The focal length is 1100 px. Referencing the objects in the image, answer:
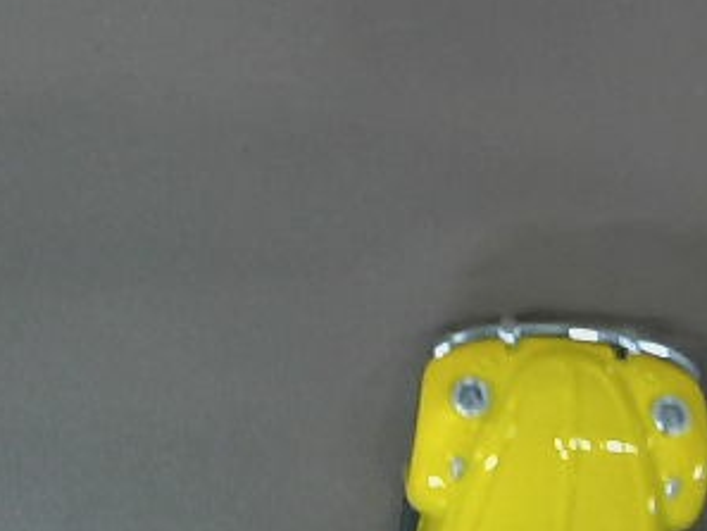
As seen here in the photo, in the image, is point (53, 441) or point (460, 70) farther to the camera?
point (53, 441)

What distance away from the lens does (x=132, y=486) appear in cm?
20.8

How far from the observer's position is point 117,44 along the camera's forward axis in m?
0.17

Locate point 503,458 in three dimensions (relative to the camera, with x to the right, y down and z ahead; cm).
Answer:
(2.3, 3.0, 17.4)

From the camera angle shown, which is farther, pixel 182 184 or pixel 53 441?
pixel 53 441

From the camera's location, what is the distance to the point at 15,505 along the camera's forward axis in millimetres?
212

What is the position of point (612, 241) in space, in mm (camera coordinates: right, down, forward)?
(43, -4, 180)

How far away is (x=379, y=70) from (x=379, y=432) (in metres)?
0.07

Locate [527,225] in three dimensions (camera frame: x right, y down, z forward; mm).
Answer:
(28, -7, 179)

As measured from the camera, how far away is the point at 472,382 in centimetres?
17.5

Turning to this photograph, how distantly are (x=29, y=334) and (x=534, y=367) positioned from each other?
8.6 centimetres

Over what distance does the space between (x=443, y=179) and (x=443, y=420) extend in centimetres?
3.8

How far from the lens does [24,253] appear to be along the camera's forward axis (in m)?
0.19

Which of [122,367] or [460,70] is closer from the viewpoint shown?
[460,70]

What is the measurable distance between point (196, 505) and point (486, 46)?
102 mm

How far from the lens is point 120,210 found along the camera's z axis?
18.1cm

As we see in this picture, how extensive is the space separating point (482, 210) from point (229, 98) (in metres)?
0.04

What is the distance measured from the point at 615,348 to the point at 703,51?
50mm

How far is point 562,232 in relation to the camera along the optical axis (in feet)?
0.59

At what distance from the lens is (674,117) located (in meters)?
0.17

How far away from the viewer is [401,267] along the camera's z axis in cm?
18.4
